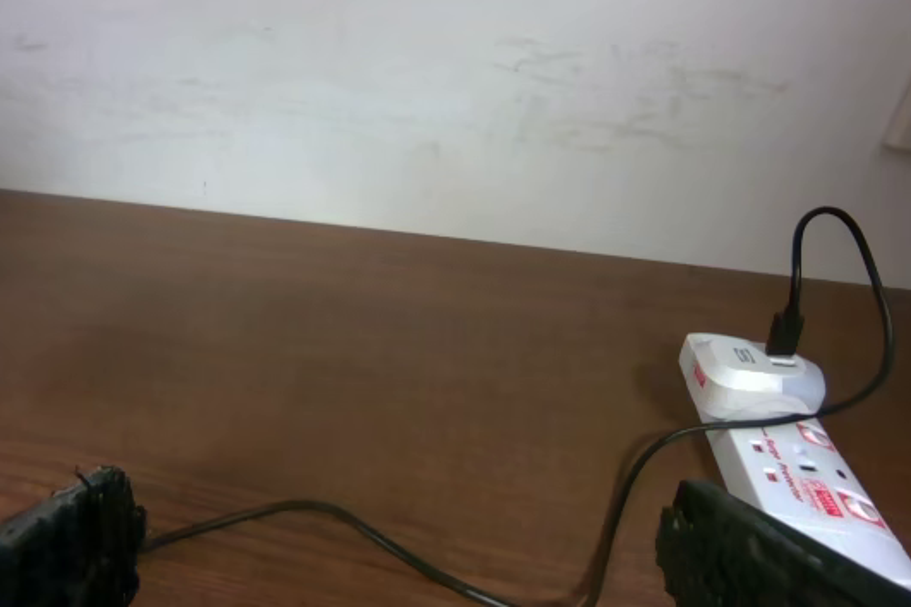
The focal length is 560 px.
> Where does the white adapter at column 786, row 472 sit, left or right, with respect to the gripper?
Right
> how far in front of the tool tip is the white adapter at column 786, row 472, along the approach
Roughly 16.3 centimetres
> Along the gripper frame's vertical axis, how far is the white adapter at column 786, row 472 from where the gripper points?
14.1 centimetres down
